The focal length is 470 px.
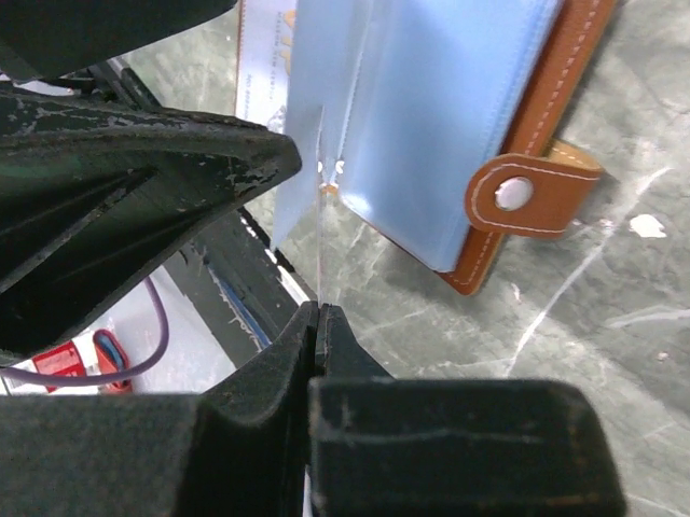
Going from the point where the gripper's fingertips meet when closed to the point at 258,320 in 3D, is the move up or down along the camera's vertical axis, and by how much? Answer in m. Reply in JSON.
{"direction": "down", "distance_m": 0.022}

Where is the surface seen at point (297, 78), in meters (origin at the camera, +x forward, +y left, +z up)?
(0.161, 0.017, 0.062)

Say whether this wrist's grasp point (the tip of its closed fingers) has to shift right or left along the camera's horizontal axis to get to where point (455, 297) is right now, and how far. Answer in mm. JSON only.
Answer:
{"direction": "right", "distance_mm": 50}

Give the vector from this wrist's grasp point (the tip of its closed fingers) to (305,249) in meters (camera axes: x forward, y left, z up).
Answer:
(0.098, 0.014, 0.023)

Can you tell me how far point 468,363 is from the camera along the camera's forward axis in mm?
188

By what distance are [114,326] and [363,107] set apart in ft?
1.76

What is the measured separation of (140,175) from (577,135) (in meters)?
0.12

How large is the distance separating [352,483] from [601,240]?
0.434ft

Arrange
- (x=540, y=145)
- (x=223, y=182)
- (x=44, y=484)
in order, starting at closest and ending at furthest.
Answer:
(x=44, y=484)
(x=223, y=182)
(x=540, y=145)

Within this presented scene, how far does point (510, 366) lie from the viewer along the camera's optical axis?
6.85 inches

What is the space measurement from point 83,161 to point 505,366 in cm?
15.3

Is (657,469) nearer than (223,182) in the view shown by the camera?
No

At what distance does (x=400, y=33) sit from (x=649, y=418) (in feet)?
0.47

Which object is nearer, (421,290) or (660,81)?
(660,81)

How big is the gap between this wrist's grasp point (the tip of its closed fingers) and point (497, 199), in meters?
0.06

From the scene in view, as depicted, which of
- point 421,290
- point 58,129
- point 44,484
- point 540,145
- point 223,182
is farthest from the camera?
point 421,290

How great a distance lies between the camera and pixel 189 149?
9.5 cm

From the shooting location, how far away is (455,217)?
157 millimetres

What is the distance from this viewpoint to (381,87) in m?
0.17

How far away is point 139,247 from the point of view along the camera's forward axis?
0.11 m

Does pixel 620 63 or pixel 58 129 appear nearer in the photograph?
pixel 58 129

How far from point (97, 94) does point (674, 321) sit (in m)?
0.39

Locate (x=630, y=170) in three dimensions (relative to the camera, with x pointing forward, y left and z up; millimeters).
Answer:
(127, -78, 24)

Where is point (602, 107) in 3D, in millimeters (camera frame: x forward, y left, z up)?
(127, -70, 41)

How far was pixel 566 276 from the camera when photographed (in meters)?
0.15

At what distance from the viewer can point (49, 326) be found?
0.356 ft

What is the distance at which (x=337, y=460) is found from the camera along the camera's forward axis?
0.03 meters
